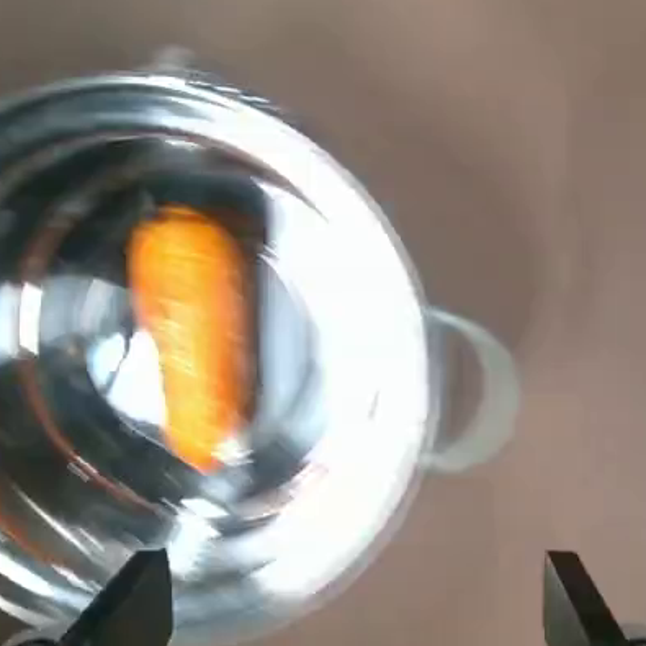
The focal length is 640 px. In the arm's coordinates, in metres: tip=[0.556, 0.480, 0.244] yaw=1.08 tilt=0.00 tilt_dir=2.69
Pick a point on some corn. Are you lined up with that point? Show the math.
Corn: at (192, 334)
Where the gripper would land: (380, 410)
Offset right in the picture ≈ -0.096 m
Offset up in the picture ≈ 0.036 m
Picture right, in the arm's axes = (cos(yaw), sin(yaw)) = (cos(1.08), sin(1.08)) = (0.471, 0.882)
Picture up, in the arm's axes = (-sin(yaw), cos(yaw)) = (-0.882, 0.471)
Move = offset right × picture right + offset up × picture up = -0.096 × (0.471, 0.882) + 0.036 × (-0.882, 0.471) = (-0.077, -0.068) m
Target = tip + move = (0.556, 0.480) + (-0.077, -0.068) = (0.479, 0.412) m
Distance to move = √((-0.077)² + (-0.068)²) = 0.103 m
Lined up (within 0.02 m)? 0.103 ≥ 0.02, so no
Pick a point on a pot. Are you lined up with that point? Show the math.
Pot: at (362, 365)
Where the gripper would land: (380, 410)
Offset right in the picture ≈ -0.011 m
Offset up in the picture ≈ 0.016 m
Picture right, in the arm's axes = (cos(yaw), sin(yaw)) = (cos(1.08), sin(1.08)) = (0.471, 0.882)
Picture up, in the arm's axes = (-sin(yaw), cos(yaw)) = (-0.882, 0.471)
Move = offset right × picture right + offset up × picture up = -0.011 × (0.471, 0.882) + 0.016 × (-0.882, 0.471) = (-0.019, -0.002) m
Target = tip + move = (0.556, 0.480) + (-0.019, -0.002) = (0.537, 0.478) m
Distance to move = √((-0.019)² + (-0.002)²) = 0.019 m
Lined up (within 0.02 m)? 0.019 < 0.02, so yes
